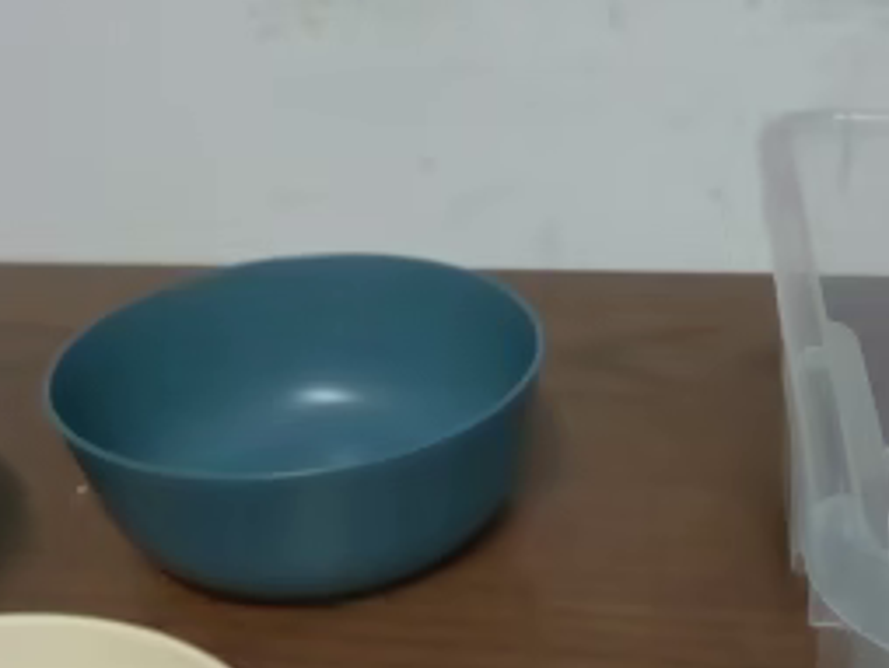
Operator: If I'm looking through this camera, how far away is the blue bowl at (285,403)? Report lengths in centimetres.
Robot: 46.7 cm.
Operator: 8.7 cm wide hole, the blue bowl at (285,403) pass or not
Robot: no
